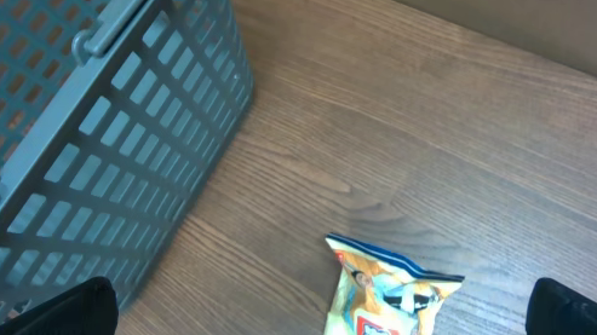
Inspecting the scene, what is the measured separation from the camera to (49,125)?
21.8 cm

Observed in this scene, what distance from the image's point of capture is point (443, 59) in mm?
484

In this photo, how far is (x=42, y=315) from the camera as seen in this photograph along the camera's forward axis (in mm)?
76

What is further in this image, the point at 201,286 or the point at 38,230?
the point at 201,286

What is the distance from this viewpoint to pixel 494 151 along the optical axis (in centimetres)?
43.8

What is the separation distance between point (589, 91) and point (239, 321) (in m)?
0.477

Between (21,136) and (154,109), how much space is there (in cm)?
30.2

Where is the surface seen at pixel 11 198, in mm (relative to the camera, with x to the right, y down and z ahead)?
(-149, 16, 209)

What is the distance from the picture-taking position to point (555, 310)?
7.7cm

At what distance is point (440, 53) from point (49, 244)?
1.491 ft

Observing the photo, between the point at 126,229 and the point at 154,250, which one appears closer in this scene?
the point at 126,229

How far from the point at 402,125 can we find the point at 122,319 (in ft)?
1.296

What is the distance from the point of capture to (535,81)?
1.489 ft

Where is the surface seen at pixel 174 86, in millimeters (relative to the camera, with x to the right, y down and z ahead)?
(-100, -66, 321)

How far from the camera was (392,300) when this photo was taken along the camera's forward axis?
350 mm

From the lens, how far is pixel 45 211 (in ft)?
0.838

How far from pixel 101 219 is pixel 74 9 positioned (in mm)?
316

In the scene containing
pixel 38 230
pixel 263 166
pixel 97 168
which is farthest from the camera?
pixel 263 166

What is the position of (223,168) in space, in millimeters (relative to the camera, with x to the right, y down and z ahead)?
(-92, 1, 491)

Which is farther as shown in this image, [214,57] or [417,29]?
[417,29]

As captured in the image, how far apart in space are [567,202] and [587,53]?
173mm

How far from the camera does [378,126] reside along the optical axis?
47.2cm

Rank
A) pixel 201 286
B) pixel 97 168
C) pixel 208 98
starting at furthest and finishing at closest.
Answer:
pixel 201 286 > pixel 208 98 > pixel 97 168
